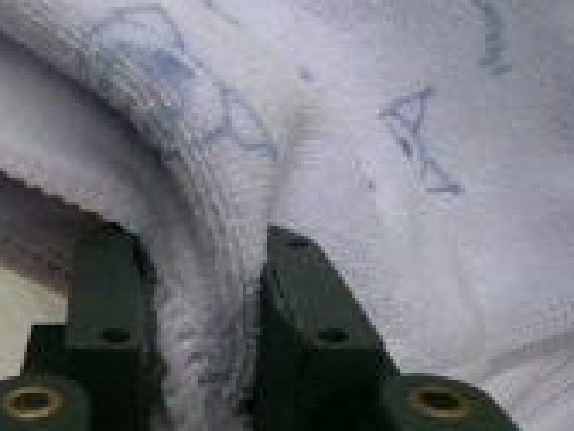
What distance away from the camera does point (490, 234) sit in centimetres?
19.9

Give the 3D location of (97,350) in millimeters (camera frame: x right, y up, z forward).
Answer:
(-19, -14, 74)

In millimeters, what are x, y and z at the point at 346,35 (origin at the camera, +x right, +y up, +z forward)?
(13, 43, 186)

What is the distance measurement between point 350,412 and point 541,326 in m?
0.128

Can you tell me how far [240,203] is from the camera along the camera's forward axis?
0.309 ft

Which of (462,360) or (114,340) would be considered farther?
(462,360)

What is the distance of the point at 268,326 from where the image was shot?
0.297 ft

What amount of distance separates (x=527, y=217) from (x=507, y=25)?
4.8cm

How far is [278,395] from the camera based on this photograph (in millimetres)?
86

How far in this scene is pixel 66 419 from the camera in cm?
6.6

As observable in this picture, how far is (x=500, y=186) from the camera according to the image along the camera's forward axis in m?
0.203

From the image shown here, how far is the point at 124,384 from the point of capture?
0.075 m

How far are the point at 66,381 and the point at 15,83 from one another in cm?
4.2

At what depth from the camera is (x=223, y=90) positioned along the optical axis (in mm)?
97

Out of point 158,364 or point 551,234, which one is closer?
point 158,364

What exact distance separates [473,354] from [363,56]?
0.239 ft

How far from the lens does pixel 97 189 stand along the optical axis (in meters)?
0.096

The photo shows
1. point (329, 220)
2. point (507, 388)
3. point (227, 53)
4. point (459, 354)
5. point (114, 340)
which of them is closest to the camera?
point (114, 340)

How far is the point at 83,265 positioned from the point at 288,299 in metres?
0.026

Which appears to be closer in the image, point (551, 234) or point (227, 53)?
point (227, 53)

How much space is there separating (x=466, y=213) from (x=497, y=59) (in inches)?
1.57

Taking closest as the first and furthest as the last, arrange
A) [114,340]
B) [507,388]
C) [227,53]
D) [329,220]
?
[114,340]
[227,53]
[329,220]
[507,388]

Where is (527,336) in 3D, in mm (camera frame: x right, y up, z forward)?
(56, -30, 195)
